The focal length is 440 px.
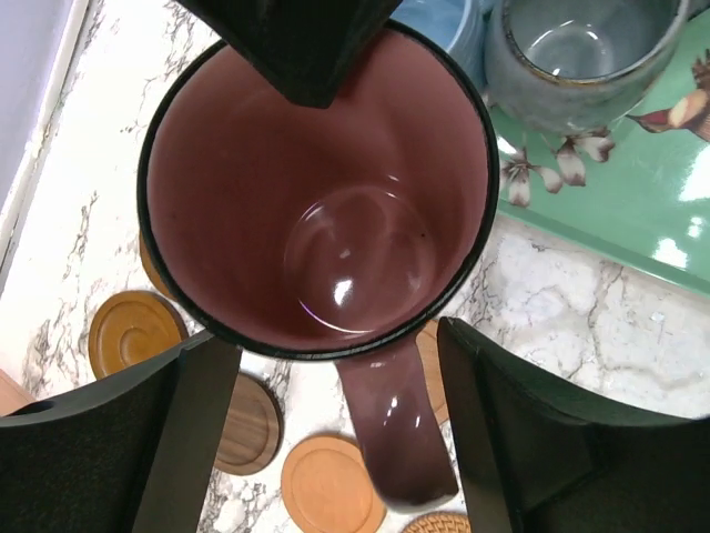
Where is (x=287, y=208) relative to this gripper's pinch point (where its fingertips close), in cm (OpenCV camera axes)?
(-1.8, -4.1, 0.7)

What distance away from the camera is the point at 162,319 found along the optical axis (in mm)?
385

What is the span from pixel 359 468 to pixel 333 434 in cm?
3.2

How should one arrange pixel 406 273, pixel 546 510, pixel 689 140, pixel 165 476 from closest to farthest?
1. pixel 546 510
2. pixel 165 476
3. pixel 406 273
4. pixel 689 140

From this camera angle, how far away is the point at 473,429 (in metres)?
0.109

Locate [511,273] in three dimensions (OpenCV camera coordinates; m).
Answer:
(0.107, 0.001, 0.303)

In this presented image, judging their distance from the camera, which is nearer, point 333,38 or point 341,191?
point 333,38

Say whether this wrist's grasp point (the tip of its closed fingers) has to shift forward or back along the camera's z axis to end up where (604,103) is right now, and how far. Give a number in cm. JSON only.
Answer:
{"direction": "forward", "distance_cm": 6.7}

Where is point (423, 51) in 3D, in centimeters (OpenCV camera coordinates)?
(1.5, -5.3, 10.4)

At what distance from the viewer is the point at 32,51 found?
41.2 centimetres

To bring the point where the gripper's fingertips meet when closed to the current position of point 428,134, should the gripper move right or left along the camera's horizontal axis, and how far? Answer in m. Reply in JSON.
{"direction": "right", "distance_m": 0.027}

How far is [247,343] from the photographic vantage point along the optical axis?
9.6cm

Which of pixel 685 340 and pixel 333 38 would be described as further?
pixel 685 340

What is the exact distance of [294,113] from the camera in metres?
0.132

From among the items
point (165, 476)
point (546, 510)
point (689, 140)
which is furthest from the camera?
point (689, 140)

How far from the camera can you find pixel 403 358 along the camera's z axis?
99 millimetres

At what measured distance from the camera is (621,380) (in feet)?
0.933

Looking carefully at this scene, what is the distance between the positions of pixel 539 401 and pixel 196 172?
0.101 m

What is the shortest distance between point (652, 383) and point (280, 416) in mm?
272

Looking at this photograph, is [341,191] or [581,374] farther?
[581,374]

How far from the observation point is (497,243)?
306 mm

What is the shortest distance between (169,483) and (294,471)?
0.284m

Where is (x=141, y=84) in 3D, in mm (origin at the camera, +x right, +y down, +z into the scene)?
(-200, -172, 396)

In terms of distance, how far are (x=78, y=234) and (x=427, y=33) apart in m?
0.371

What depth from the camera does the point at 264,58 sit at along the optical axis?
105mm

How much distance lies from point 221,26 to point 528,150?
0.812 feet

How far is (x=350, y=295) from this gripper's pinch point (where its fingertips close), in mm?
11
